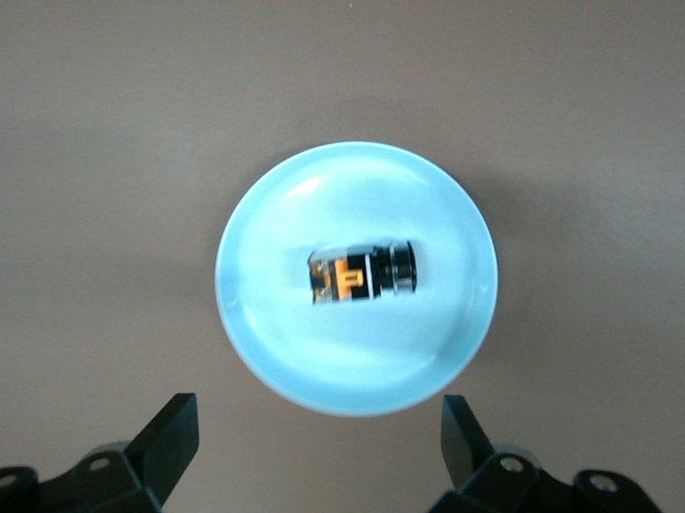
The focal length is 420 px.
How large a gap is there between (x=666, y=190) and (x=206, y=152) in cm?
31.0

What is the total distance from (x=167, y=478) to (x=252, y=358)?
0.536 feet

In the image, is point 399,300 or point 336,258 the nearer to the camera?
point 336,258

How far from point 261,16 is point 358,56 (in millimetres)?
66

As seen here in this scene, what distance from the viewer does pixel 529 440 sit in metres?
0.313

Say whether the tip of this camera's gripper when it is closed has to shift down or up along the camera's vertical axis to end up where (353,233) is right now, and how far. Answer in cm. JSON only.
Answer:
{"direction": "up", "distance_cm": 8.1}

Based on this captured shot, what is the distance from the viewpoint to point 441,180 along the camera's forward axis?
265mm

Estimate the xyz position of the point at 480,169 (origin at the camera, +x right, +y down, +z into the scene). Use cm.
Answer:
(8.9, -6.1, 27.6)

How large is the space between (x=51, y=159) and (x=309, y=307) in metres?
0.207

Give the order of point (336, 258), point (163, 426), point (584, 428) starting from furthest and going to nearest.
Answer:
point (584, 428), point (336, 258), point (163, 426)

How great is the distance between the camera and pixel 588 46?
25.9 centimetres

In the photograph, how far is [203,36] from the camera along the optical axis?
0.267 m

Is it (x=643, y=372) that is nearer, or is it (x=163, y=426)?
(x=163, y=426)

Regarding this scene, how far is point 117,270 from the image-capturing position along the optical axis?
0.982ft

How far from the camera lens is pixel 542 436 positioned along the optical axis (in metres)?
0.312

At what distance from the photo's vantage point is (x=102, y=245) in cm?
29.6

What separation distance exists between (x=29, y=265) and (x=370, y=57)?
0.284m

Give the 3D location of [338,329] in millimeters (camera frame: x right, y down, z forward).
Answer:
(-5, 49, 297)

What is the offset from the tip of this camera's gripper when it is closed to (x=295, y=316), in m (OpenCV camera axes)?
(-0.025, -0.022, 0.131)

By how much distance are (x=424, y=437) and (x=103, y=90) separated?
1.105 feet

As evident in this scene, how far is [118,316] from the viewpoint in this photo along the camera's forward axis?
12.05 inches

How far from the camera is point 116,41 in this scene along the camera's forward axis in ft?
0.884

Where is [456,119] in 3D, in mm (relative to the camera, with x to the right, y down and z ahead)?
(72, -93, 271)

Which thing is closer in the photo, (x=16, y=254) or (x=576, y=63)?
(x=576, y=63)

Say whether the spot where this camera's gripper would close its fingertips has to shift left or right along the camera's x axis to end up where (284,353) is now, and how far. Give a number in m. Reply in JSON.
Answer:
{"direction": "left", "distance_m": 0.034}

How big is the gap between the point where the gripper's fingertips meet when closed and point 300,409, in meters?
0.161

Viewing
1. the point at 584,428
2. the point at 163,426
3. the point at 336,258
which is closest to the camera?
the point at 163,426
